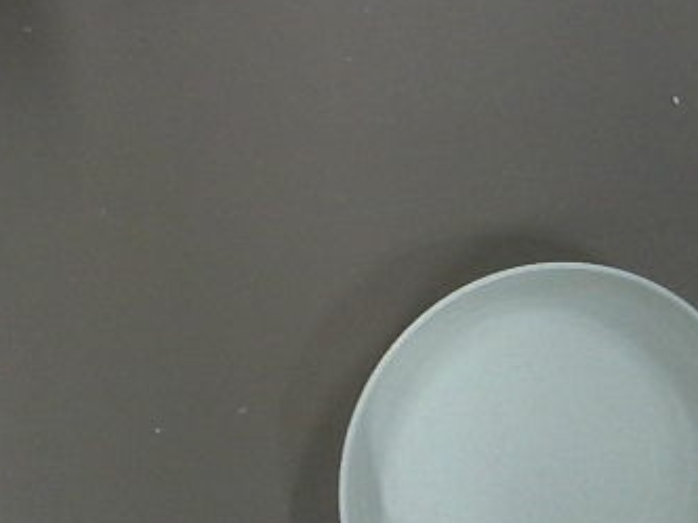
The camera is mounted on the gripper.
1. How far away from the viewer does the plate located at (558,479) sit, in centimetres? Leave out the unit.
44.7
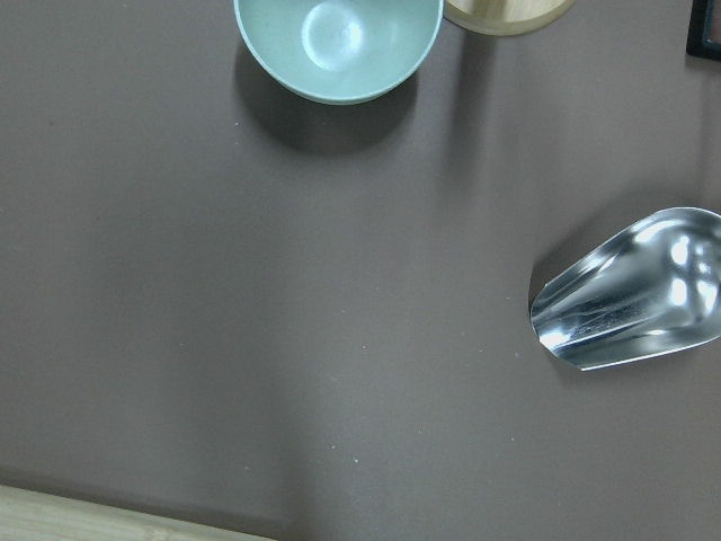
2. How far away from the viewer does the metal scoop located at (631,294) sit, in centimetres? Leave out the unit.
37.9
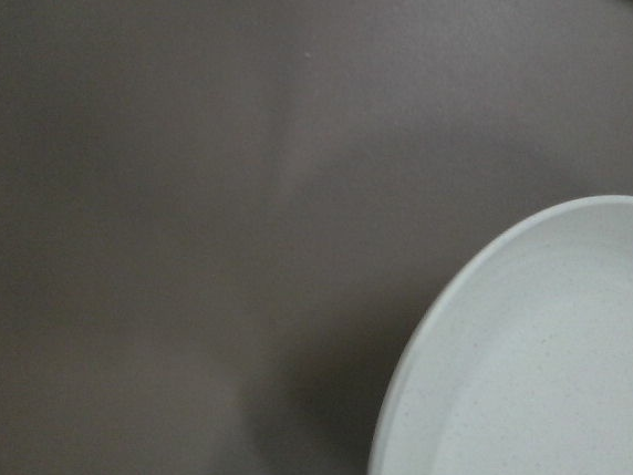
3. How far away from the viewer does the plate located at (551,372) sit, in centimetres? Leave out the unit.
18.8
